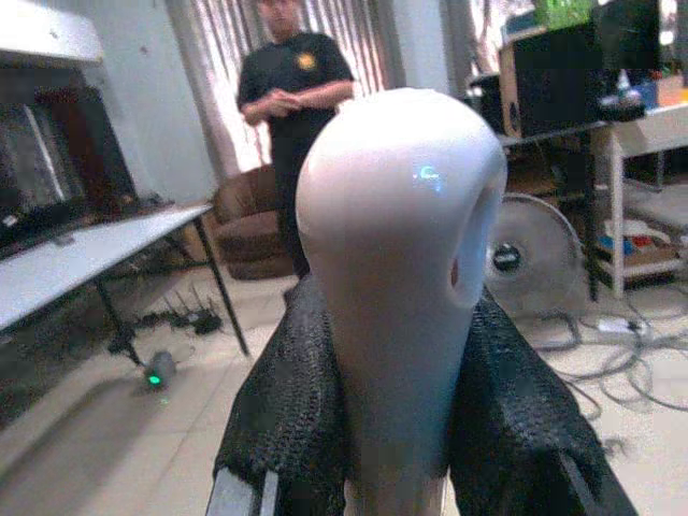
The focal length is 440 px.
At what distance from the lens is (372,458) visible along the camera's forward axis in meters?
0.07

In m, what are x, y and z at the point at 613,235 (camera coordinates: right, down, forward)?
(0.880, -0.077, 1.445)

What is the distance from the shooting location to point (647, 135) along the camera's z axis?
1.34 m

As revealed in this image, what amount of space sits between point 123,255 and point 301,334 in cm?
117.8

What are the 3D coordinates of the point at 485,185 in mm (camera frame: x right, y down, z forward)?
(19, -10, 62)

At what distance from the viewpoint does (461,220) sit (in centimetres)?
5.9

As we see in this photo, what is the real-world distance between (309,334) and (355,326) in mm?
11

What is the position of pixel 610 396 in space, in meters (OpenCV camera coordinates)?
(0.677, 0.354, 1.125)

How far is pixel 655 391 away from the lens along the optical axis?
1109 mm

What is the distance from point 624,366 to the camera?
1206 millimetres

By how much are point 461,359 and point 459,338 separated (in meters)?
0.01

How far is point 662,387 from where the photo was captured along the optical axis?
1114 millimetres

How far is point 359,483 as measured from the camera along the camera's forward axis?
0.07 m

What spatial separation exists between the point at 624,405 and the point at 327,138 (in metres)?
1.29

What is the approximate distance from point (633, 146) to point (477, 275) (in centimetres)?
159.7

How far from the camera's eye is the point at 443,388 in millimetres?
63

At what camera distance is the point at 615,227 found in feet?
4.70

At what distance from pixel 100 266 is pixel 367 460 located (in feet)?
3.73
